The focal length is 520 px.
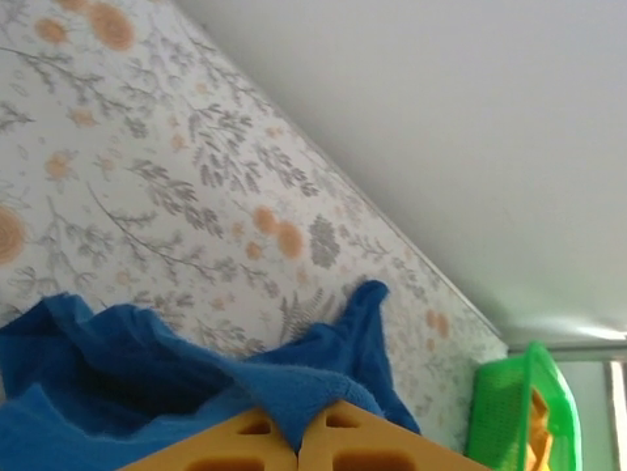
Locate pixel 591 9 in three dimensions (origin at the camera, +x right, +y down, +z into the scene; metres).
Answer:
(0.235, -0.192, 0.444)

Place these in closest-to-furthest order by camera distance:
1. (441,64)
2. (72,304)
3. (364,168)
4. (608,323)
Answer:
1. (72,304)
2. (441,64)
3. (364,168)
4. (608,323)

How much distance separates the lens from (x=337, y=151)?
666 mm

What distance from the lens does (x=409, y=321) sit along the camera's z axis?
0.722m

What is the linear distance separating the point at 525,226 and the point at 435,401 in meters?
0.274

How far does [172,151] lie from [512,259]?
563 mm

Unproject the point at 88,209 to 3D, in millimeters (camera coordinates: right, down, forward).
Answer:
(-167, -19, 374)

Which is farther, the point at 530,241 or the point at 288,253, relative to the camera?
the point at 530,241

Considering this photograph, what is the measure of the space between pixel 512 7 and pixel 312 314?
351mm

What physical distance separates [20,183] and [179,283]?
0.146m

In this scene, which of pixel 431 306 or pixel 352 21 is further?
pixel 431 306

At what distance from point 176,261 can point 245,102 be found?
19.5 centimetres

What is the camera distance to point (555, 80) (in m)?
0.511

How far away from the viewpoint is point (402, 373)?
68.5 centimetres

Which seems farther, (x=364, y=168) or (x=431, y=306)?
(x=431, y=306)

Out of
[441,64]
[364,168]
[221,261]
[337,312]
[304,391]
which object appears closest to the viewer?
[304,391]

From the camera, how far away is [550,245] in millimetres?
747

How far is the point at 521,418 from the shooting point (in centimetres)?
74.4

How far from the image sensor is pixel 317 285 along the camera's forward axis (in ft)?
1.883

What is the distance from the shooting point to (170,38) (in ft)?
1.530

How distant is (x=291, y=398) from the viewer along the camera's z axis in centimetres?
8.5

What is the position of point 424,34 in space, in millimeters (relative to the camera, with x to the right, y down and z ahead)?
(106, -193, 497)

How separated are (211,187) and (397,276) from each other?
1.100 feet
